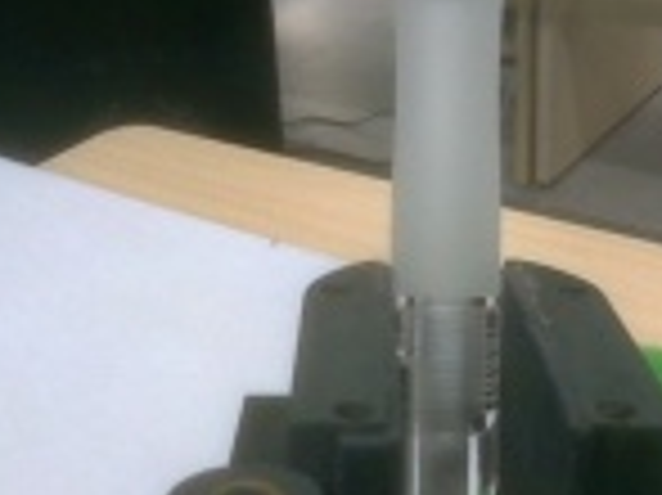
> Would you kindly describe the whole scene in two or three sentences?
A pair of dark jaws sits at the bottom of the view, with an upright tube-like object between them that is frosted at the top and clear below. Behind it are a plain white surface on the left and a light wood-coloured tabletop with a rounded corner. The background is blurry, with a very dark area at the upper left, a thin dark cable and a tan panel at the upper right.
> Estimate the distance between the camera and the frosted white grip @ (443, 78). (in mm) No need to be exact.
90
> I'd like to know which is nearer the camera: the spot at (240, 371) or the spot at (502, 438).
spot at (502, 438)
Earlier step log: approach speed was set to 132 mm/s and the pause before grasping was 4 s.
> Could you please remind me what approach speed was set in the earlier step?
132 mm/s
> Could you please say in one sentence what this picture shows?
A close-up shows a frosted, pale grey cylindrical object with a clear lower section standing between two dark gripper jaws, with a light wooden table and a white surface behind it.
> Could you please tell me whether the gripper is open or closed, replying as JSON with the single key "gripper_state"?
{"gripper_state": "closed around an object"}
